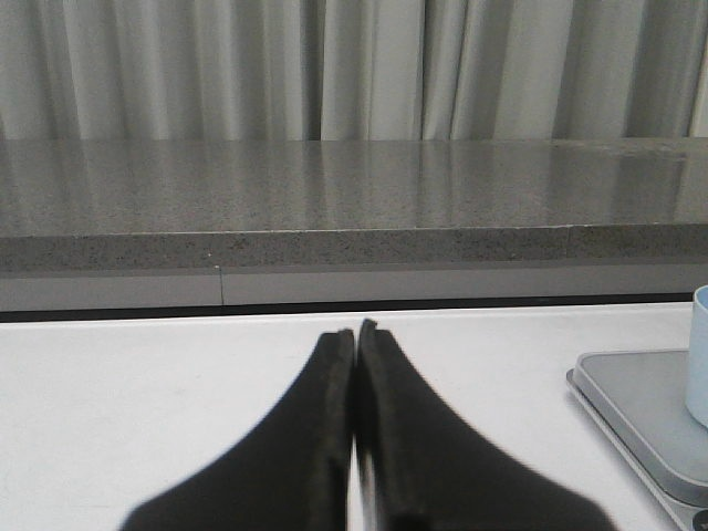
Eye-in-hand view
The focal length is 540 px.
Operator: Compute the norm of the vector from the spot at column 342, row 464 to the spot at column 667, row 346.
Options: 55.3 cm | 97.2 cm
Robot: 55.3 cm
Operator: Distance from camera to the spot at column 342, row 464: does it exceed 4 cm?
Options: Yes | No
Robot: Yes
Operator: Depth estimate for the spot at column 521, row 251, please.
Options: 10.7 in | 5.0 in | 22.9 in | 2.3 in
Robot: 22.9 in
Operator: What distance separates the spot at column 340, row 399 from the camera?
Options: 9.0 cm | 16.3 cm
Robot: 9.0 cm
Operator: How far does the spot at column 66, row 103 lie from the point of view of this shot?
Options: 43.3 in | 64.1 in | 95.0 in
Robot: 43.3 in
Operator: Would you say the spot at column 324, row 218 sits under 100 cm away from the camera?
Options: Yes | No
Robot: Yes
